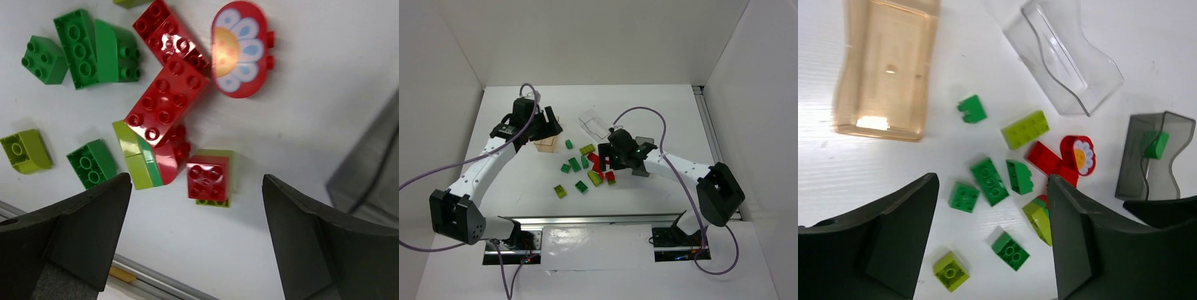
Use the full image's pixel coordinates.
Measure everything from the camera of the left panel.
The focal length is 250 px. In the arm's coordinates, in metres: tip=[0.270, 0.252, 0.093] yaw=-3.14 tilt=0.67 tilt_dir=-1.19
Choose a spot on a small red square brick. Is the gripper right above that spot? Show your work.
Small red square brick: at (209, 177)
Spot straight below the gripper: (214, 158)
Offset right in the image: about -0.001 m
Offset up in the image: about -0.013 m
Image right, in the arm's axes = (cos(yaw), sin(yaw)) = (cos(-3.14), sin(-3.14)) = (-1.000, -0.002)
Image up, in the arm's axes = (-sin(yaw), cos(yaw)) = (0.002, -1.000)
Move = offset right * image right + offset up * image up = -0.001 * (-1.000, -0.002) + (-0.013) * (0.002, -1.000) = (0.001, 0.013) m
Goal = tip + move = (0.270, 0.252) + (0.001, 0.013) = (0.271, 0.265) m
Length of the move = sqrt(0.001^2 + 0.013^2) = 0.013 m
Lined up (within 0.02 m)? 0.013 < 0.02, so yes
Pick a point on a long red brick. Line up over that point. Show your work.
Long red brick: at (159, 110)
Spot straight below the gripper: (214, 158)
Offset right in the image: about -0.038 m
Offset up in the image: about 0.037 m
Image right, in the arm's axes = (cos(yaw), sin(yaw)) = (cos(-3.14), sin(-3.14)) = (-1.000, -0.002)
Image up, in the arm's axes = (-sin(yaw), cos(yaw)) = (0.002, -1.000)
Move = offset right * image right + offset up * image up = -0.038 * (-1.000, -0.002) + 0.037 * (0.002, -1.000) = (0.038, -0.037) m
Goal = tip + move = (0.270, 0.252) + (0.038, -0.037) = (0.308, 0.215) m
Length of the move = sqrt(0.038^2 + (-0.037)^2) = 0.053 m
Lined up before moving (within 0.02 m)? 0.053 >= 0.02, so no
